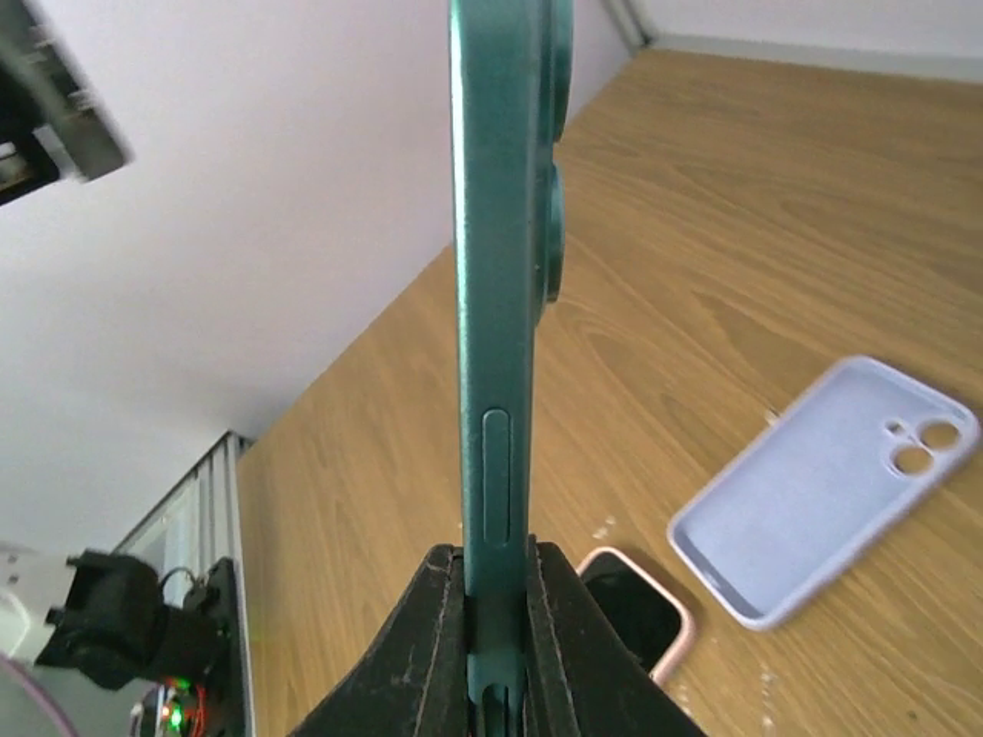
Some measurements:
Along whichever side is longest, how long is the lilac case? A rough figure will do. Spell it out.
Fifteen centimetres
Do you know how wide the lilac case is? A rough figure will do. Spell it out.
Eight centimetres
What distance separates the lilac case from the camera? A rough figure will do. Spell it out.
Thirty-one centimetres
